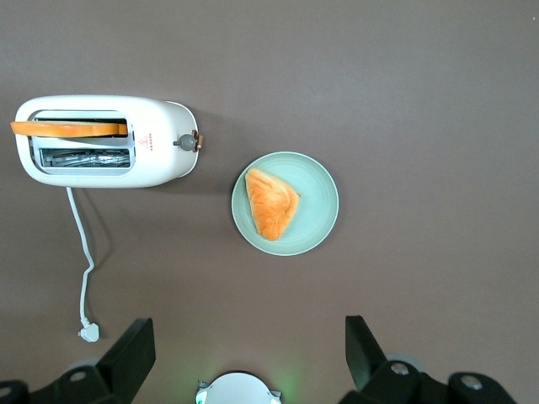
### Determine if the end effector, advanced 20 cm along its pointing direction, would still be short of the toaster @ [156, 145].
yes

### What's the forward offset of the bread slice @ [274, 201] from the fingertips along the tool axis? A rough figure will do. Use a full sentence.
The along-axis distance from the fingertips to the bread slice @ [274, 201] works out to 42 cm.

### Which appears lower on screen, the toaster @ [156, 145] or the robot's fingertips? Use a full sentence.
The robot's fingertips are lower in the image.

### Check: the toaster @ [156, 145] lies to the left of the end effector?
yes

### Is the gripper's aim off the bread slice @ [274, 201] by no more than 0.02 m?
yes

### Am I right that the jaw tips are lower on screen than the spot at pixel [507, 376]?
No.

